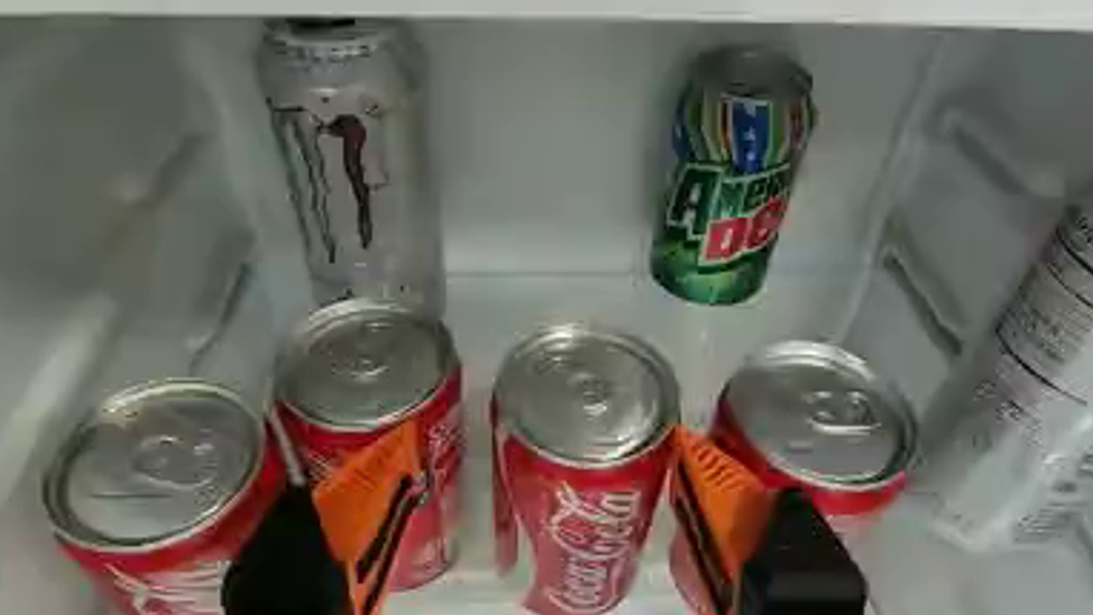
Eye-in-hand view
Against the silver can @ column 350, row 170, is the green can @ column 736, row 181 positioned right or left in this shot?
A. left
B. right
Answer: B
Is the 10 cm finger gap too small to fit the green can @ column 736, row 181?
A. No
B. Yes
Answer: A
Considering only the image's vertical axis, to reach the end can @ column 164, row 519, which way does the green can @ column 736, row 181 need to move?
A. up
B. down
Answer: B
To get the green can @ column 736, row 181 over to the end can @ column 164, row 519, would it have to move closer to the camera or farther from the camera?
A. farther
B. closer
Answer: B
